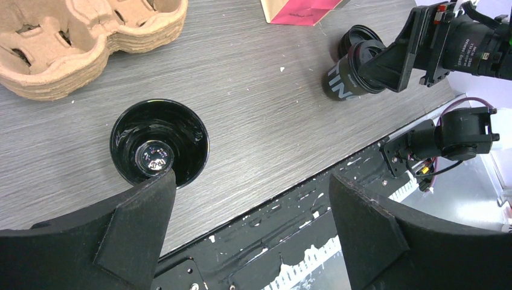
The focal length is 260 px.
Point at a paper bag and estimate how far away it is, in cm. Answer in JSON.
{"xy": [294, 12], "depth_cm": 44.5}
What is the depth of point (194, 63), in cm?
38.9
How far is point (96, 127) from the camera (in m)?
0.319
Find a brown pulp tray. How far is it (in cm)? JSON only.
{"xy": [63, 34], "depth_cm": 28.7}
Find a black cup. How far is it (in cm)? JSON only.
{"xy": [159, 135], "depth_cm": 30.0}
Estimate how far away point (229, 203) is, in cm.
37.4
